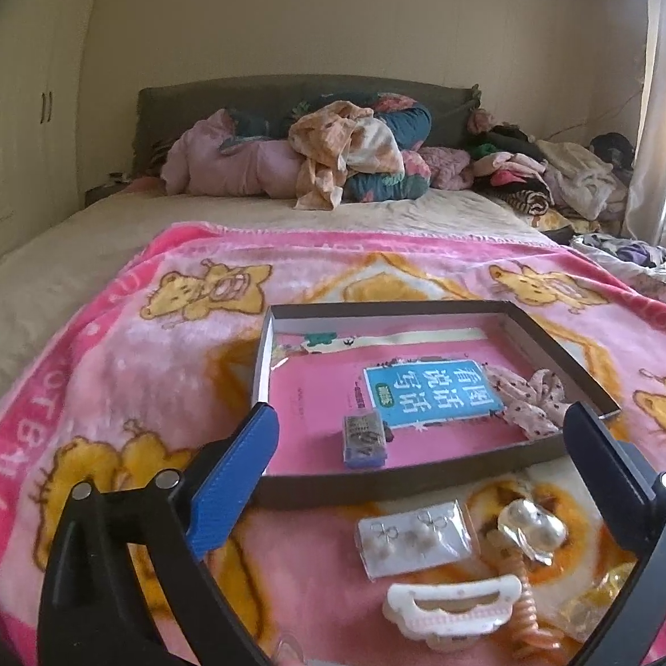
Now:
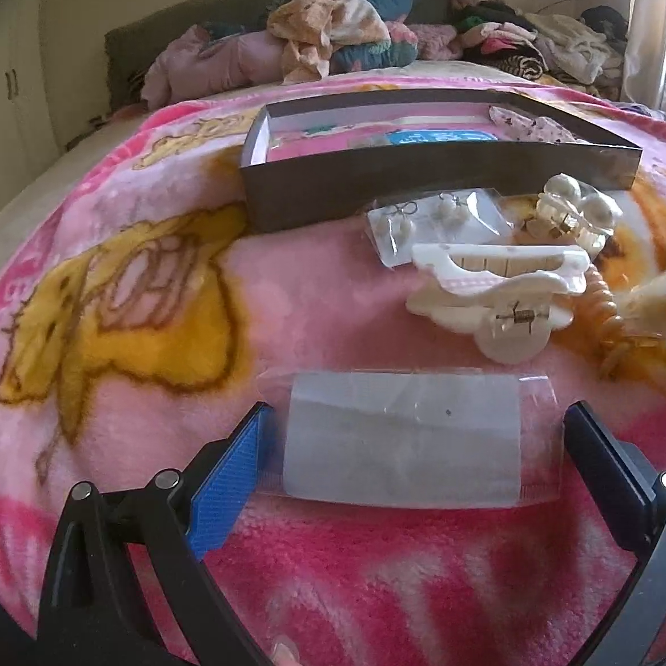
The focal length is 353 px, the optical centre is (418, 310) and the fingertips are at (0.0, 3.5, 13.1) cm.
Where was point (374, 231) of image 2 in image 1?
[362, 543]
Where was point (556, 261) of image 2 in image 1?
[493, 596]
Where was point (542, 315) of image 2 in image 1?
[473, 635]
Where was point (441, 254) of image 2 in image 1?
[408, 599]
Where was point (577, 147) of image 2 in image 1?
[551, 440]
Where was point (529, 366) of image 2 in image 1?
[460, 654]
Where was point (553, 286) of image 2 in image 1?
[482, 626]
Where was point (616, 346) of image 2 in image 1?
[525, 647]
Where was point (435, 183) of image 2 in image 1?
[417, 484]
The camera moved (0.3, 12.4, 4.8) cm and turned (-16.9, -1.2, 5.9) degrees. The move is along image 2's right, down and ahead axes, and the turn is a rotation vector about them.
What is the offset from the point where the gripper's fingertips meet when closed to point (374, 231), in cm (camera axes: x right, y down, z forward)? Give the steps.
Match in image 1: (362, 543)
Lens distortion: too large to triangulate
Depth by eye ~ 16.3 cm
Right of the camera = (x - centre x) * depth / focal length = (374 - 418) * 16.3 / 353 = -2.0 cm
Down from the camera = (y - centre y) * depth / focal length = (231 - 310) * 16.3 / 353 = -3.6 cm
Offset = (right, down, depth) - fingertips = (-2.0, -3.6, 16.3) - (0.0, 3.5, 13.1) = (-2.0, -7.1, 3.2) cm
Between the fingers? no
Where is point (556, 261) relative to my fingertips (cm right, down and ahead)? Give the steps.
Match in image 1: (493, 596)
Lens distortion: too large to triangulate
Depth by eye ~ 13.2 cm
Right of the camera ~ 5.5 cm
Down from the camera ~ -2.0 cm
Offset = (right, down, depth) - fingertips = (5.5, -2.0, 13.2) - (0.0, 3.5, 13.1) = (5.5, -5.5, 0.1) cm
Between the fingers? no
